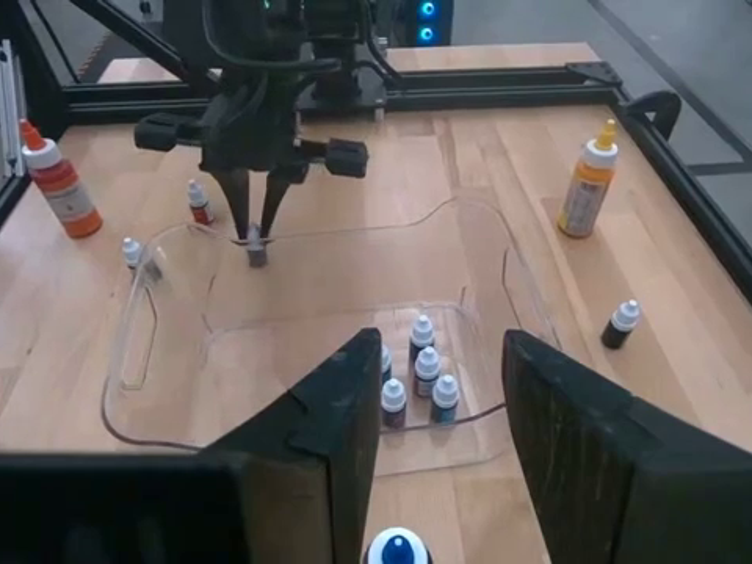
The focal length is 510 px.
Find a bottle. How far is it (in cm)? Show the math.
Location: (596, 166)
Endpoints: (569, 235), (613, 121)
Size in pixels = √((613 − 569)² + (235 − 121)²) = 122 px
Actual size ≈ 11.5 cm
Distance = focal length × actual size / size in pixels = 510 × 11.5 / 122 = 48.1 cm
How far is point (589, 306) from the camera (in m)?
0.450
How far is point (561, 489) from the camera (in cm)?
7.7
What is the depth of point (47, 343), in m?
0.419
